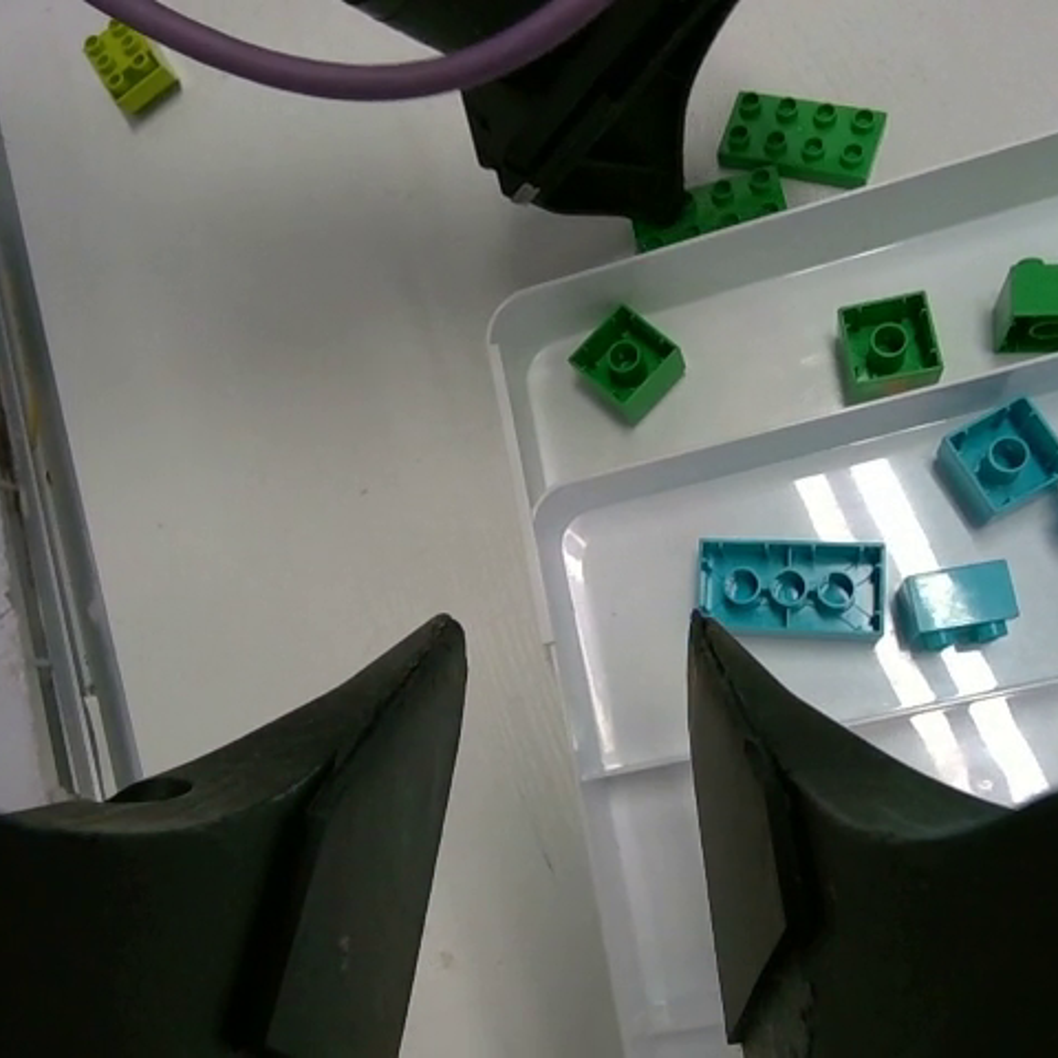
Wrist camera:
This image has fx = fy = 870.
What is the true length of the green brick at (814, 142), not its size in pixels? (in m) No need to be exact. 0.06 meters
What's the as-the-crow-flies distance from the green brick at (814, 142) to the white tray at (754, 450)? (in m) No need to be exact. 0.14 meters
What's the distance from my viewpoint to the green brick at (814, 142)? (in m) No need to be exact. 0.35 meters
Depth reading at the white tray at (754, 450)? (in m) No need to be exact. 0.32 meters
